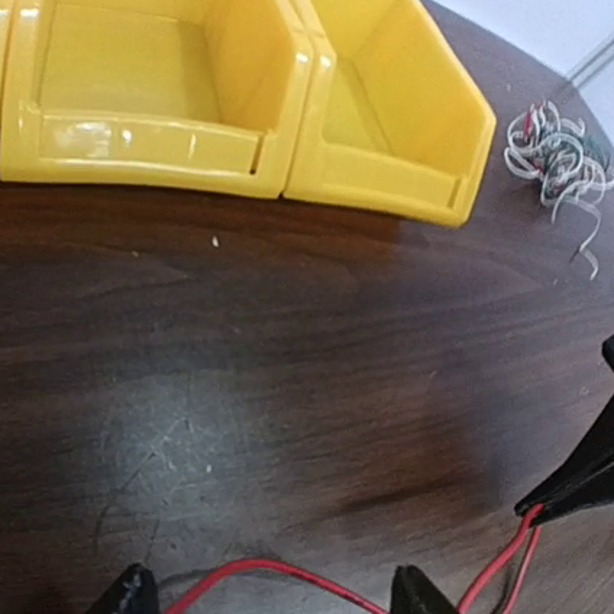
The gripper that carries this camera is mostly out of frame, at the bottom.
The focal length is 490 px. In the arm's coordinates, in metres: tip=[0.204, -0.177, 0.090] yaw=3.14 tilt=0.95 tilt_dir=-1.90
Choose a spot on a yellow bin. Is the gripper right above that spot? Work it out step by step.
Yellow bin: pixel (398, 122)
Where the gripper would land: (180, 576)
Offset right in the image ~ 0.115 m
Offset up in the image ~ 0.265 m
Image right, in the arm's axes = (cos(yaw), sin(yaw)) = (cos(3.14), sin(3.14)) = (-1.000, 0.002)
Image up, in the arm's axes = (-sin(yaw), cos(yaw)) = (-0.002, -1.000)
Move = offset right * image right + offset up * image up = 0.115 * (-1.000, 0.002) + 0.265 * (-0.002, -1.000) = (-0.116, -0.265) m
New position = tip + move = (0.204, -0.177) + (-0.116, -0.265) = (0.088, -0.442) m
Length of the move = sqrt((-0.116)**2 + (-0.265)**2) = 0.289 m
Lined up (within 0.02 m)? 0.289 >= 0.02, so no
